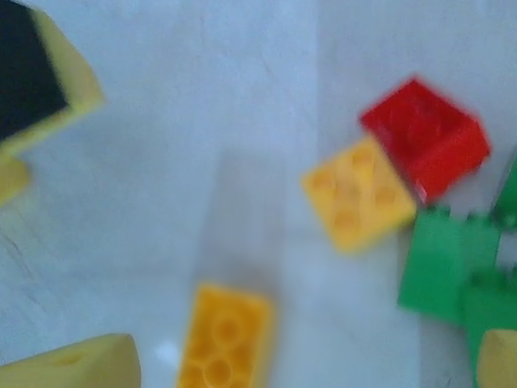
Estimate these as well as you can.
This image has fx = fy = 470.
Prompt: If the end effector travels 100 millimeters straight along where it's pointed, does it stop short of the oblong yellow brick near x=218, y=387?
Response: no

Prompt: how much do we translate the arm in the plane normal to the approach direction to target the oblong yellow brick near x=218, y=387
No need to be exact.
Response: Shift 33 millimeters left and 79 millimeters down.

